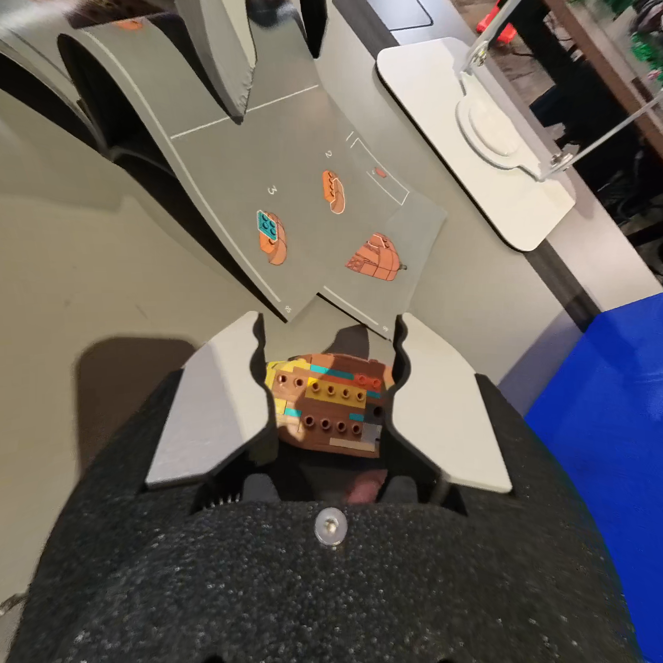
Comparing how far the surface at (x=211, y=385) and the surface at (x=430, y=302) are from the camera, the farther is the surface at (x=430, y=302).
Comparing how far the surface at (x=166, y=207) and the surface at (x=394, y=642) are from the camera, the farther is the surface at (x=166, y=207).
Comparing how far the surface at (x=391, y=239) and the surface at (x=257, y=413) are from the camera, the farther is the surface at (x=391, y=239).
distance from the surface at (x=423, y=613) to the surface at (x=430, y=302) is roughly 7.1 in
